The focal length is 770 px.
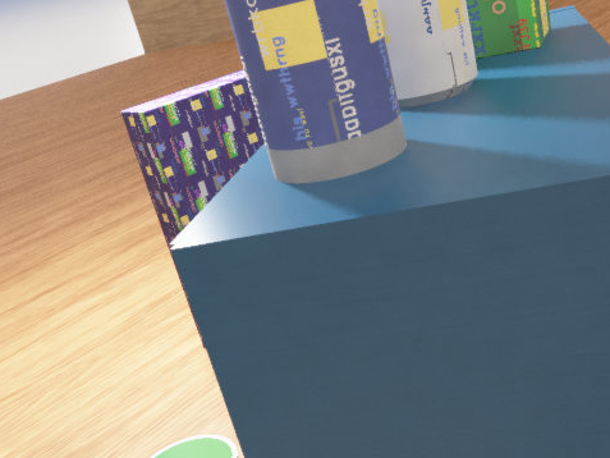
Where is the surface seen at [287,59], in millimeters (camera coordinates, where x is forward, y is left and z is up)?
(315, 7, 68)

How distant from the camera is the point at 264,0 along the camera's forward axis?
0.309 meters

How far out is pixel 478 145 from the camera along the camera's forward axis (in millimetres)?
322

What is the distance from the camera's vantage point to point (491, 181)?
0.275 m

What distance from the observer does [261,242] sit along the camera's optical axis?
0.285 metres

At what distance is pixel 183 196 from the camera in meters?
0.812

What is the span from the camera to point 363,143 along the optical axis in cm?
32.6

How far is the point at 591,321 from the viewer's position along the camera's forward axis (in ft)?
0.883

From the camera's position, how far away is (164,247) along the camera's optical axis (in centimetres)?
132.0

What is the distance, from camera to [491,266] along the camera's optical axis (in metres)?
0.269
